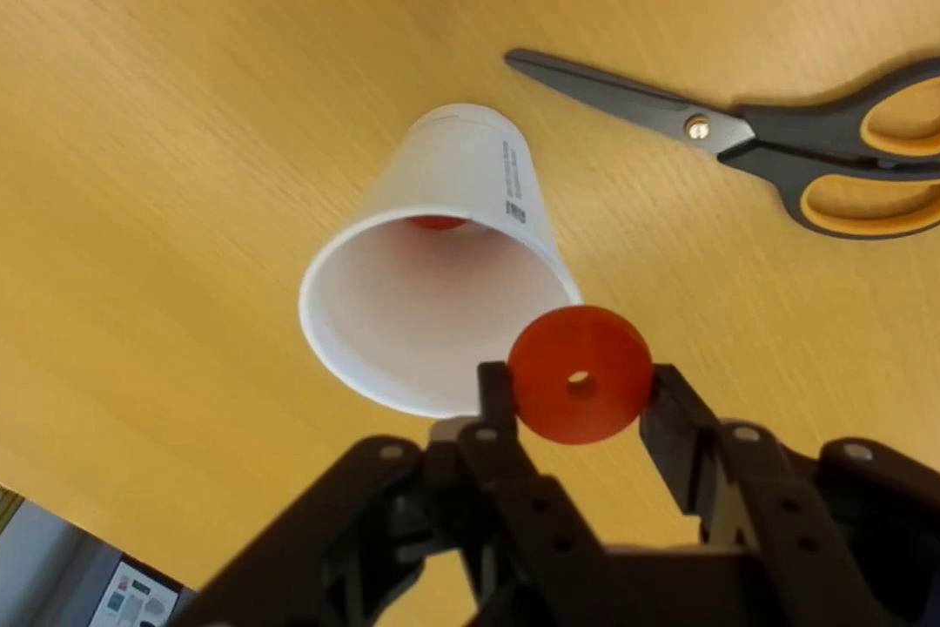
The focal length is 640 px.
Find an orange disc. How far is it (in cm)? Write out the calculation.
Pixel: (579, 345)
Opposite edges: (568, 306), (596, 442)
Size in the image = sqrt((596 - 568)^2 + (442 - 306)^2) = 139 px
Actual size: about 3.4 cm
Distance from the camera = focal length * actual size / size in the image = 640 * 3.4 / 139 = 15.7 cm
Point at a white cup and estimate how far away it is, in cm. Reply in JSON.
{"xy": [461, 171], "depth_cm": 19.8}
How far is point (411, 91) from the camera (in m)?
0.263
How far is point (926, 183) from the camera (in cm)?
26.2
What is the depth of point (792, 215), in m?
0.277
